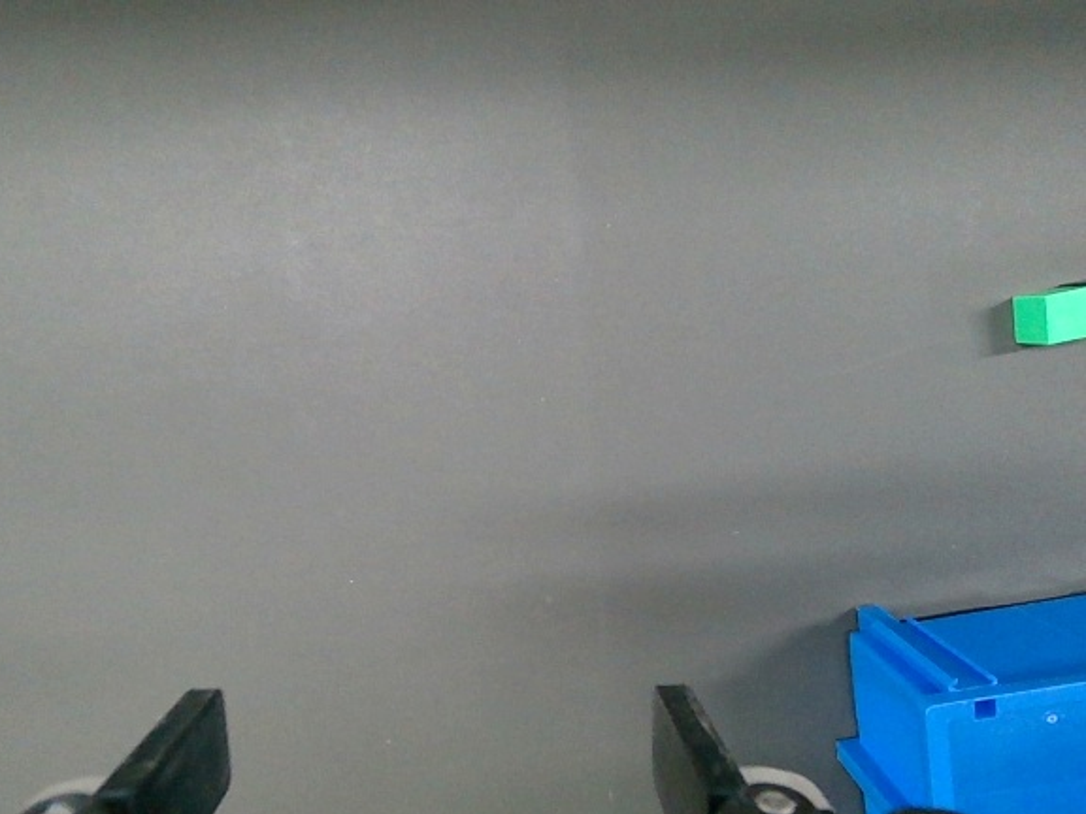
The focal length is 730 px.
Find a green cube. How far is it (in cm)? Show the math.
Location: (1051, 319)
Opposite edges: (1048, 290), (1052, 344)
Apparent span = √((1052 − 1048)² + (344 − 290)²) = 54 px
Physical span ≈ 3.8 cm
Depth = focal length × physical span ÷ apparent span = 730 × 3.8 ÷ 54 = 51.4 cm
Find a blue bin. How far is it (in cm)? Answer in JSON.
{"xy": [970, 698], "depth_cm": 44.0}
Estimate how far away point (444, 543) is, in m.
0.580
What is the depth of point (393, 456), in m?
0.568
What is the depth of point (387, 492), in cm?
57.4
